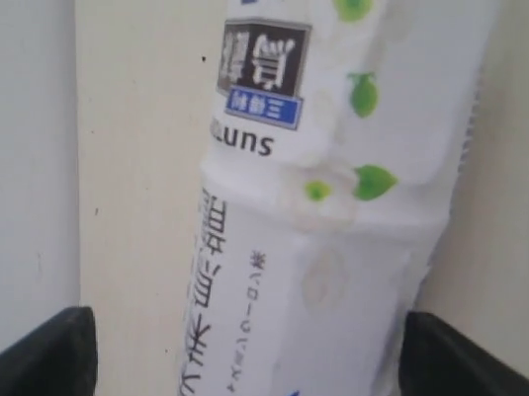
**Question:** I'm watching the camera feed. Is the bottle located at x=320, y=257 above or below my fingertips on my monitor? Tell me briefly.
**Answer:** The bottle located at x=320, y=257 appears above the fingertips in the picture.

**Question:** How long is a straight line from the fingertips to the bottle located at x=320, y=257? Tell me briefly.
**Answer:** Distance from the claw tips to the bottle located at x=320, y=257 is estimated at 3.3 cm.

